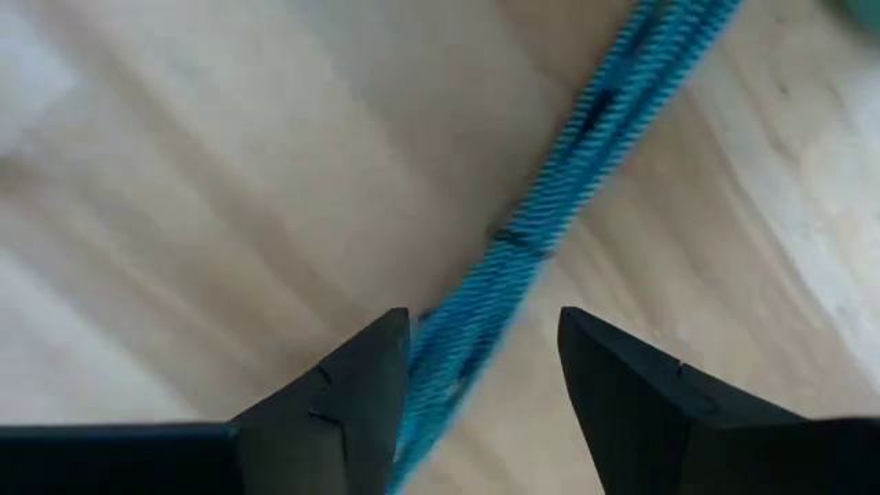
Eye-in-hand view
Q1. Test item: indicate whether the teal braided coil at column 674, row 28 is located left or right of the gripper.
A1. right

Q2. How far does the TCP still need to travel forward to reach the level of the teal braided coil at column 674, row 28?
A2. roughly 3.3 centimeters

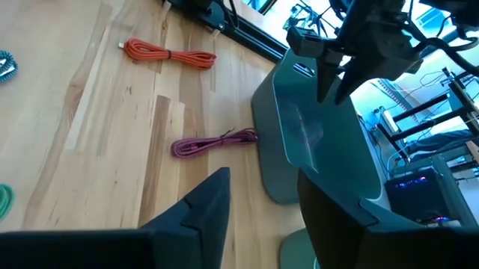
Q3. Test item: indicate whether the teal braided coil at column 12, row 63 is located left or right of the gripper.
A3. left

Q4. How far does the TCP still need to travel forward to reach the level of the teal braided coil at column 12, row 63?
A4. roughly 15.8 centimeters

